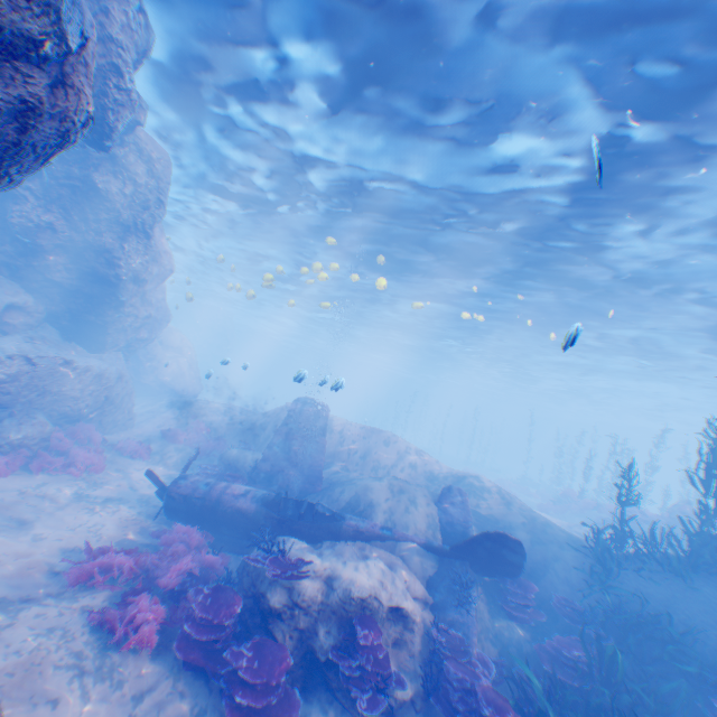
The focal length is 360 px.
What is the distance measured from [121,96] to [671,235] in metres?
17.5

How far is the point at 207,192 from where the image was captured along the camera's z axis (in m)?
18.3

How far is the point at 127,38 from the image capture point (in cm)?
859

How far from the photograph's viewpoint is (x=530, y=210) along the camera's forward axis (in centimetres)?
1316

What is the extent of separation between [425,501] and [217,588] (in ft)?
21.3

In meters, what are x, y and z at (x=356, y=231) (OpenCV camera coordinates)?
(-0.09, -6.51, 18.34)

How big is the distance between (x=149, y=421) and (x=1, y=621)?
14180 mm

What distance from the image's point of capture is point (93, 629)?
664 cm

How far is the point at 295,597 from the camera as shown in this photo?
7.43m

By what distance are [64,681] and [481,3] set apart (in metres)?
14.2

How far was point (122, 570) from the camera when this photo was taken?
8.23 metres

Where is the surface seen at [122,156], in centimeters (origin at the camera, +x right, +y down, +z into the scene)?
(-894, -766, 1359)

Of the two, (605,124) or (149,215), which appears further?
(149,215)

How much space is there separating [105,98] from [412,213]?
10.8 m

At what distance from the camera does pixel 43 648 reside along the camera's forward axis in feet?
19.3

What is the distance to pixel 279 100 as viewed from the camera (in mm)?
11094

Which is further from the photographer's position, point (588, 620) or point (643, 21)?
point (588, 620)

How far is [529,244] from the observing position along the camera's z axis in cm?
1544

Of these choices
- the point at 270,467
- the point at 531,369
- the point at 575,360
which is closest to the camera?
the point at 270,467

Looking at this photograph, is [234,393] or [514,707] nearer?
[514,707]

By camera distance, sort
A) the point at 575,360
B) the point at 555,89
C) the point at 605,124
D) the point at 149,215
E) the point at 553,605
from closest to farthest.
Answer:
the point at 555,89
the point at 605,124
the point at 553,605
the point at 149,215
the point at 575,360

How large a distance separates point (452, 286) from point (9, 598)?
21.8 meters

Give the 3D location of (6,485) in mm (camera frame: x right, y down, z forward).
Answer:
(-9890, 3569, 10062)
